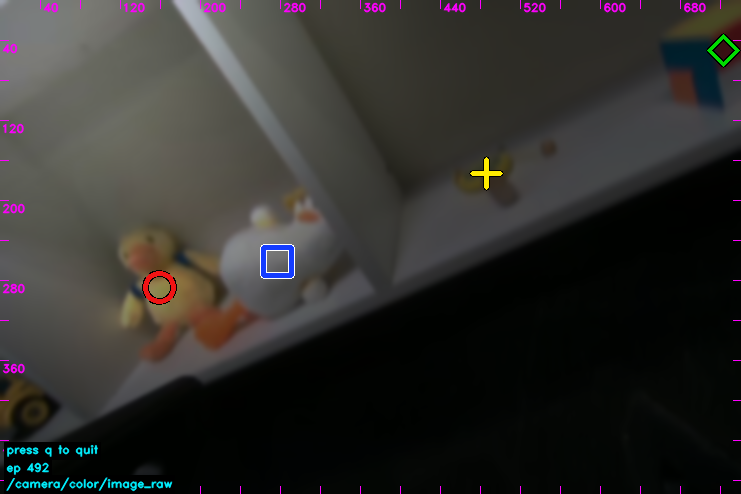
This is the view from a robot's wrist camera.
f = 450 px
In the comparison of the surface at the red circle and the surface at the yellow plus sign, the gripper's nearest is the surface at the yellow plus sign.
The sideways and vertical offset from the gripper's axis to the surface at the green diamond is 18.0 cm right and 5.3 cm up.
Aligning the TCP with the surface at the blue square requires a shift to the left.
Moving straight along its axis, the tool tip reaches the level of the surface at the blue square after 22.6 cm.
